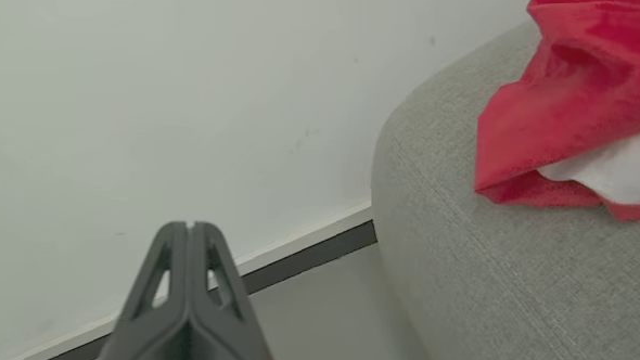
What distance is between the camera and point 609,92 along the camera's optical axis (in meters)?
0.250

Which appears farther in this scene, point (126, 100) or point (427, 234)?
point (126, 100)

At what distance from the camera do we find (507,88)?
1.081 ft

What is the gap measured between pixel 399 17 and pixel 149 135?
0.334 m

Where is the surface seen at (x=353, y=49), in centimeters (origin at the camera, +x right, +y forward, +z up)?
(3.5, 66.9, 15.7)

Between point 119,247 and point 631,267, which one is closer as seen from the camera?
point 631,267

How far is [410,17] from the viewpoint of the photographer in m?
0.669

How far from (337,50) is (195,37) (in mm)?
172

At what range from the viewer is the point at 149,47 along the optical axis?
1.983ft

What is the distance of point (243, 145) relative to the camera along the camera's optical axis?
695mm

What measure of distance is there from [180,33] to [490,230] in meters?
0.436

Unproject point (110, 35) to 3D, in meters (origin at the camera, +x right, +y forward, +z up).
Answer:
(-0.243, 0.587, 0.171)

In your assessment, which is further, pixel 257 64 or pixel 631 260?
pixel 257 64

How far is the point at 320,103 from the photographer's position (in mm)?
693

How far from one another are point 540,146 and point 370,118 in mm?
454

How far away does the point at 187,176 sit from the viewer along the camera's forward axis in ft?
2.288

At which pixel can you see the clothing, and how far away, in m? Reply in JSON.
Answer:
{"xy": [632, 54], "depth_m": 0.239}

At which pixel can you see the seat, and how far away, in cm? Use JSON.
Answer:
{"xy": [566, 335], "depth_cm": 25.1}

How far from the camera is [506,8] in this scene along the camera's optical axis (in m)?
0.691
